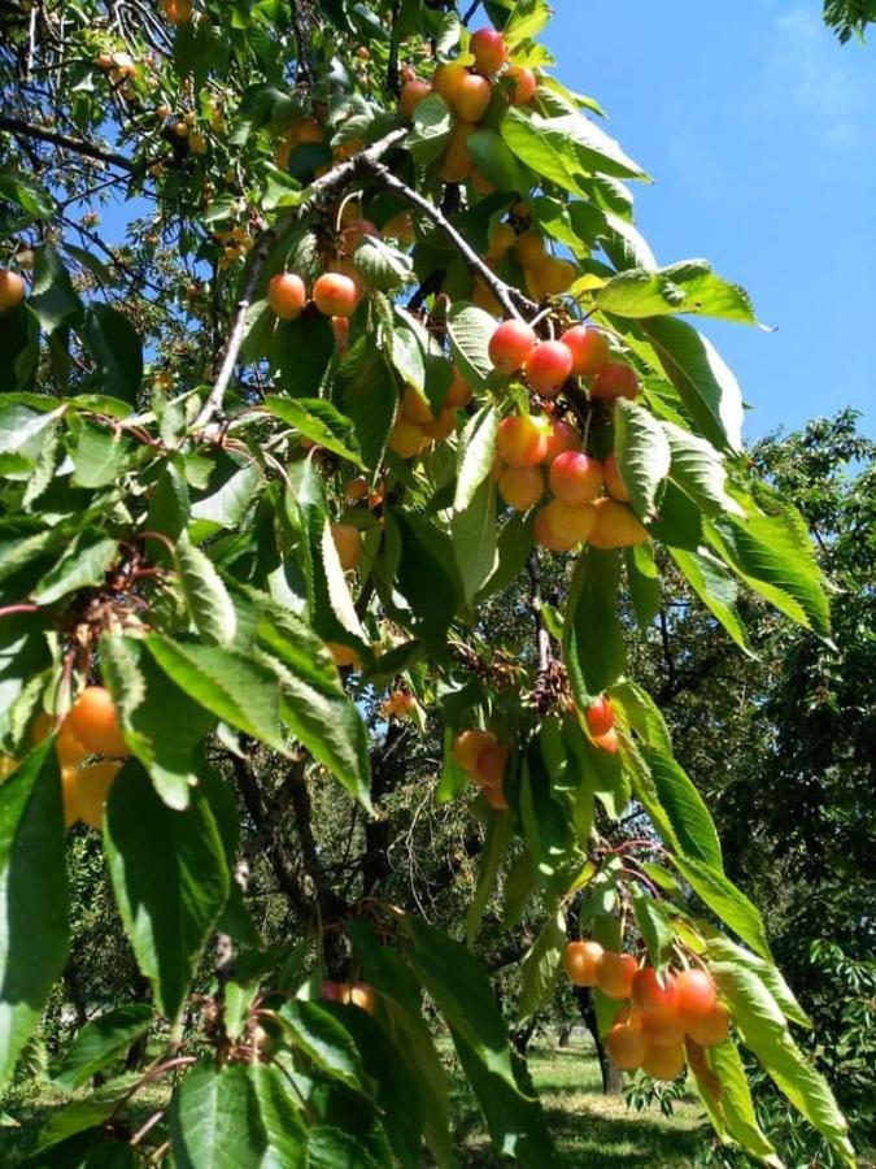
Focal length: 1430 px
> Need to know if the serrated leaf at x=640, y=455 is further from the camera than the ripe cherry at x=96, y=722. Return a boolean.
true
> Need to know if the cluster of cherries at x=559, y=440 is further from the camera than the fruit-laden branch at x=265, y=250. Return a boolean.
false
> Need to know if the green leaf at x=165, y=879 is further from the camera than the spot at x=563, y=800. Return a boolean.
false
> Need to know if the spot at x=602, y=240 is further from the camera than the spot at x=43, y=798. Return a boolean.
true
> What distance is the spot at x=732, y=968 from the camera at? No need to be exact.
The depth is 67 cm.
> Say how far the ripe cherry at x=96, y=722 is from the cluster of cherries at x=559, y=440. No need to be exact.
It comes to 24 cm.
